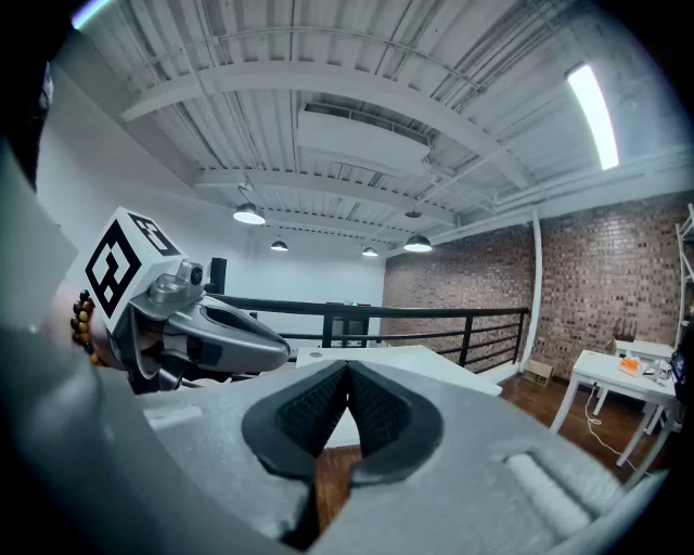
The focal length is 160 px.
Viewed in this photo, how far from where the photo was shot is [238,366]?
98 mm

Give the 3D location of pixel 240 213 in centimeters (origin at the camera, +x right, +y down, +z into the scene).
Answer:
(-149.3, -90.1, 194.0)

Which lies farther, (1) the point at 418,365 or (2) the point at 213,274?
(2) the point at 213,274

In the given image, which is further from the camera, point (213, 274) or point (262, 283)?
point (262, 283)

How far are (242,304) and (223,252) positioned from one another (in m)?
3.997

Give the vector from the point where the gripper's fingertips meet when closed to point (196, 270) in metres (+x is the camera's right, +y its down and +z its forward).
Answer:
(-0.137, -0.060, 0.017)

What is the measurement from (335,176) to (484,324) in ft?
12.199

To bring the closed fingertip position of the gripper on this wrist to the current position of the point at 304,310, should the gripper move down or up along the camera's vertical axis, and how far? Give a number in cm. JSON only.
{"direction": "down", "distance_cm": 15.1}

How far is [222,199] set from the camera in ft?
9.931

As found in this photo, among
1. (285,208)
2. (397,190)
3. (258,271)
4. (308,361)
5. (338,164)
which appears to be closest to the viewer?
(308,361)

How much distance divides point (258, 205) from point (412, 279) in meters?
4.825

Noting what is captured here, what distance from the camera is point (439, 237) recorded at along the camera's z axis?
3.749 m

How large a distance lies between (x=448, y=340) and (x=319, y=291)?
4.211 m

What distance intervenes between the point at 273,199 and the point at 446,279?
446.2 cm

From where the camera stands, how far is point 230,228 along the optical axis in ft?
12.780

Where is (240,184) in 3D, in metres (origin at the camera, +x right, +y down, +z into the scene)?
(-1.533, -1.325, 1.894)

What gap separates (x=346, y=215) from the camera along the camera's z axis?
419.2 cm

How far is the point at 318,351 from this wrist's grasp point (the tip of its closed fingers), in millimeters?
765

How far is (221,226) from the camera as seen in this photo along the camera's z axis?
3441mm

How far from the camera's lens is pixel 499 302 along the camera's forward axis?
7.162 feet

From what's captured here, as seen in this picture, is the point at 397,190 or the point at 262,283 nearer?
the point at 397,190

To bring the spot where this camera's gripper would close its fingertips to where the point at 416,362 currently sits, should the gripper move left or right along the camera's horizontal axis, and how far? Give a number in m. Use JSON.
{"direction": "right", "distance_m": 0.357}

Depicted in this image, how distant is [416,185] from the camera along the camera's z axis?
8.141 feet

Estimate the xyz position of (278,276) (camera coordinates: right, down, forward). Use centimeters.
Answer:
(-241.8, -4.0, 539.2)

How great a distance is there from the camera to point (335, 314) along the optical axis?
1.046m

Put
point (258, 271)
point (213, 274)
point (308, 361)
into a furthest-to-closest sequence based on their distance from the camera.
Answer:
1. point (258, 271)
2. point (213, 274)
3. point (308, 361)

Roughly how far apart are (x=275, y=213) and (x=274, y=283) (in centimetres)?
239.9
